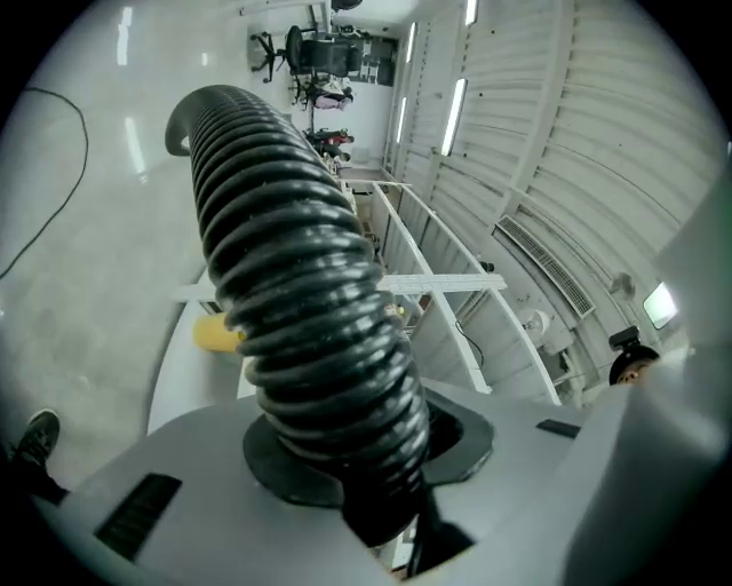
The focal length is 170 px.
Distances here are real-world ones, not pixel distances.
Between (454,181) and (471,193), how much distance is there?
0.548 meters

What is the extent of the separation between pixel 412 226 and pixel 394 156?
4545mm

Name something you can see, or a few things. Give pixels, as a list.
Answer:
- hose (296, 262)

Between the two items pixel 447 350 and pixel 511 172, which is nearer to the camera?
pixel 447 350

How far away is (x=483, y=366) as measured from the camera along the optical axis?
101.5 cm

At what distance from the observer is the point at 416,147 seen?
3.649 meters

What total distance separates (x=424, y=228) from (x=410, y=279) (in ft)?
3.856

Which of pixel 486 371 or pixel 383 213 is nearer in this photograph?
pixel 486 371

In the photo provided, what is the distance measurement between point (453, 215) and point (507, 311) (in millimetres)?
2497

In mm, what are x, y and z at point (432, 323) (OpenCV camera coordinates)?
(364, 176, 923)

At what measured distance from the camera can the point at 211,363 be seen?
72.2 cm

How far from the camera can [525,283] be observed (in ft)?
4.202

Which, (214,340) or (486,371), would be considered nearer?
(214,340)

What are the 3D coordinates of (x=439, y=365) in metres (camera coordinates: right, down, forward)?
(0.393, 0.403, 0.863)

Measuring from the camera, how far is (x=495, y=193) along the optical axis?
5.860 feet

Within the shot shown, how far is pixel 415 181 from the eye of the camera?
4031 millimetres

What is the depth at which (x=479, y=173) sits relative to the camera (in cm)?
196.8

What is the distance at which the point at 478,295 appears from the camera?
1084mm
